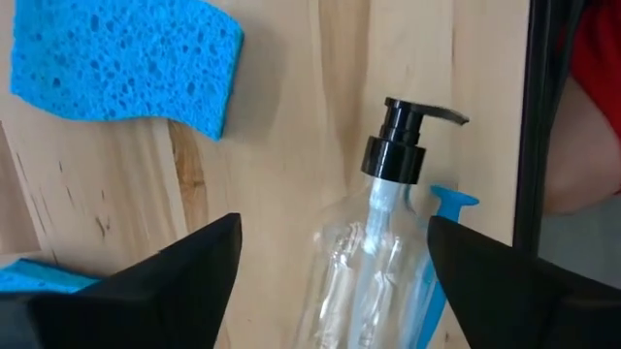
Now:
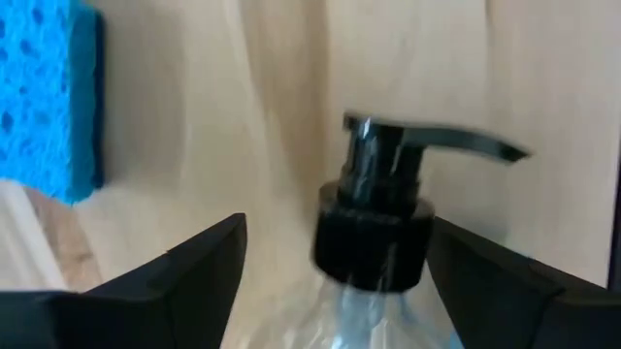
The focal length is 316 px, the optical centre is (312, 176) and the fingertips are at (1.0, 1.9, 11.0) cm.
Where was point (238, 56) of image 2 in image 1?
[315, 67]
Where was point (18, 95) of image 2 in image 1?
[201, 74]
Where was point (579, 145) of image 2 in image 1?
[497, 124]
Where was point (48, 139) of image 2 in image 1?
[211, 100]
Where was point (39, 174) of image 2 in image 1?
[202, 120]
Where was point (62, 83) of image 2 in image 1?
[228, 69]
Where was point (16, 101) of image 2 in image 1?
[199, 77]
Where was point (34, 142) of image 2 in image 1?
[203, 101]
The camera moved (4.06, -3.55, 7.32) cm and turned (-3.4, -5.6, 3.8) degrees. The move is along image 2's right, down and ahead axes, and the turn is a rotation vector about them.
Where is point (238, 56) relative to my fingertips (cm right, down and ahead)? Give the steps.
Match in image 1: (315, 67)
Lens distortion: small
Corrected for the turn = (315, 67) rotated by (3.4, 5.6, -3.8) degrees = (338, 44)
Shift in x = 338 − 238 = 100 px
Pixels from centre = 338 − 312 = 26 px
Depth = (focal length × move right − pixels from centre × move ahead) / shift = (316 × 4.06 − 26 × 7.32) / 100 = (1282.96 − 190.32) / 100 = 1092.64 / 100 = 10.9 cm
Right of the camera = (x − centre x) × depth / focal length = (238 − 312) × 10.9 / 316 = -2.6 cm
Down from the camera = (y − centre y) × depth / focal length = (56 − 176) × 10.9 / 316 = -4.1 cm
Offset = (right, down, depth) − fingertips = (-2.6, -4.1, 10.9) − (1.0, 1.9, 11.0) = (-3.6, -6.0, -0.1) cm
Between the fingers? no
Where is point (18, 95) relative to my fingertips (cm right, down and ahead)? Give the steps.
Match in image 1: (201, 74)
Lens distortion: small
Corrected for the turn = (201, 74) rotated by (3.4, 5.6, -3.8) degrees = (226, 63)
Shift in x = 226 − 18 = 208 px
Pixels from centre = 226 − 312 = -86 px
Depth = (focal length × move right − pixels from centre × move ahead) / shift = (316 × 4.06 − (-86) × 7.32) / 208 = (1282.96 − (-629.52)) / 208 = 1912.48 / 208 = 9.2 cm
Right of the camera ≈ -8.7 cm
Down from the camera ≈ -2.4 cm
Offset = (right, down, depth) − fingertips = (-8.7, -2.4, 9.2) − (1.0, 1.9, 11.0) = (-9.7, -4.3, -1.8) cm
Between the fingers? no
